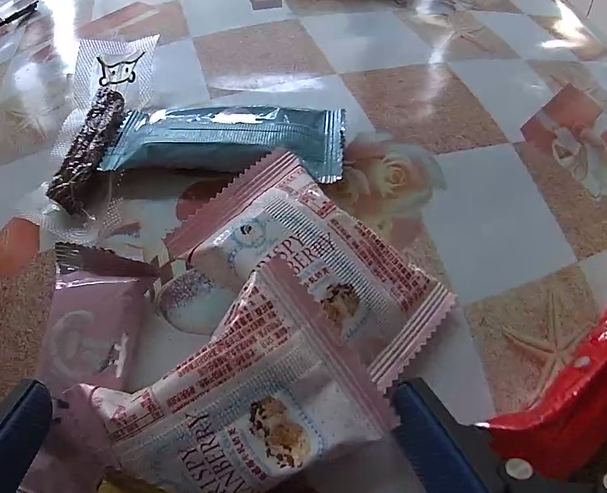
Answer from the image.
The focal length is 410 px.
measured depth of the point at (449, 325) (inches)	5
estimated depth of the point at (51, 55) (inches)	8
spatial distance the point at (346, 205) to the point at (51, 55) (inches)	9
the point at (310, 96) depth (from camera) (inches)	7
